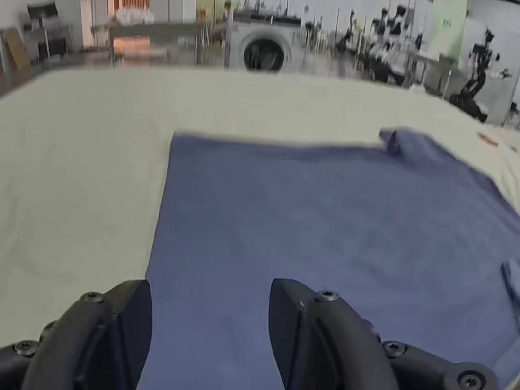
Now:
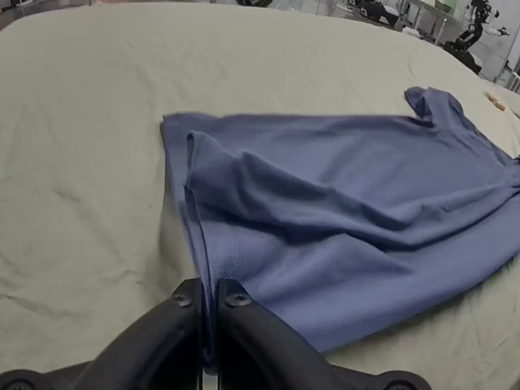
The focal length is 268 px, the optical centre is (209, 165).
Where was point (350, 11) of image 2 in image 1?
[359, 73]
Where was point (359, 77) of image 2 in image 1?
[346, 125]
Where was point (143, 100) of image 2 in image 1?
[155, 140]
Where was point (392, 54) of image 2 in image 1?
[385, 105]
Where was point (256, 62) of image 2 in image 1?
[254, 115]
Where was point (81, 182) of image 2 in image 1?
[99, 192]
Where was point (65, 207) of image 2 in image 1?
[84, 208]
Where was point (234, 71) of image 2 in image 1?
[233, 121]
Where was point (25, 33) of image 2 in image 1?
[56, 83]
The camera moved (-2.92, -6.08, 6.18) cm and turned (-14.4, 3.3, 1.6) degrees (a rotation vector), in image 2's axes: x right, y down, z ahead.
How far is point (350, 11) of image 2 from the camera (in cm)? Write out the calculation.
In image 1: (359, 73)
Lens distortion: too large to triangulate
Estimated depth ~ 423.9 cm
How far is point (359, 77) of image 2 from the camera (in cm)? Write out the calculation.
In image 1: (346, 125)
Lens distortion: too large to triangulate
Estimated depth ~ 49.1 cm
